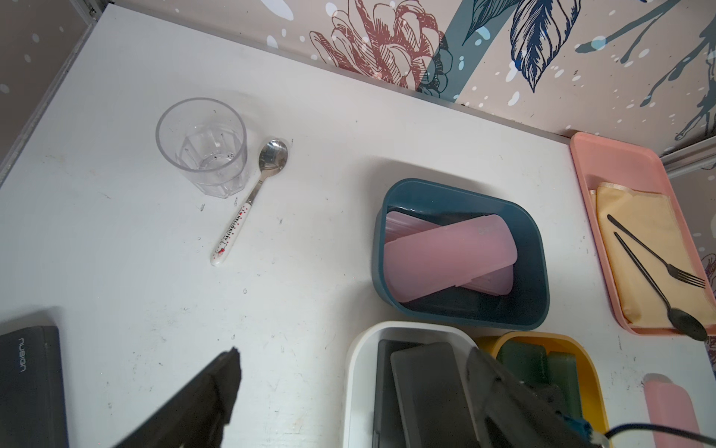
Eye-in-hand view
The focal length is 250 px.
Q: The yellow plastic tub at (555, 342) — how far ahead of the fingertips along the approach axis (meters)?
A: Looking down the gripper's axis, the fingertips are behind the yellow plastic tub at (555, 342) by 0.166 meters.
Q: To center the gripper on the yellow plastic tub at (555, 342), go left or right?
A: The side of the gripper that the yellow plastic tub at (555, 342) is on is the right.
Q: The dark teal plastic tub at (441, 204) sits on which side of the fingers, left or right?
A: For alignment with the dark teal plastic tub at (441, 204), the direction of travel is right.
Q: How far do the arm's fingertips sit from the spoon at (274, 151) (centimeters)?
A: Right now, the spoon at (274, 151) is 30.6 centimeters from the gripper tips.
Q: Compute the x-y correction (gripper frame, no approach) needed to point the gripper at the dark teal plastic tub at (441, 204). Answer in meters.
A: In the end effector's frame, pointing the fingers straight at the dark teal plastic tub at (441, 204) calls for a shift of 0.133 meters to the right and 0.066 meters down.
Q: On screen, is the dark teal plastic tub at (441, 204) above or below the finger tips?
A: In the image, the dark teal plastic tub at (441, 204) is above the finger tips.
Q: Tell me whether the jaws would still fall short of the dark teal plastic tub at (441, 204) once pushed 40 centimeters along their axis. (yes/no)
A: No
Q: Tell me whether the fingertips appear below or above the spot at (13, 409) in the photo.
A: In the photo, the fingertips are above the spot at (13, 409).
